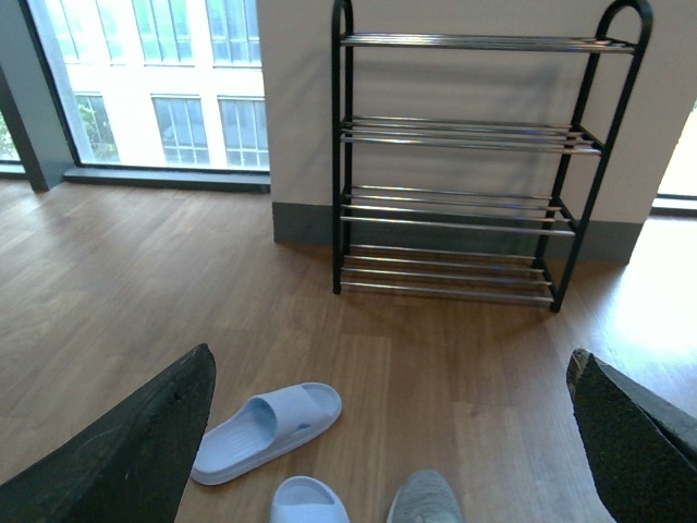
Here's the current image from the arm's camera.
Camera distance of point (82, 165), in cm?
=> 161.7 cm
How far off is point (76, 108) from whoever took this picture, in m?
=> 1.552 m
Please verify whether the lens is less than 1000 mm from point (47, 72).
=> no
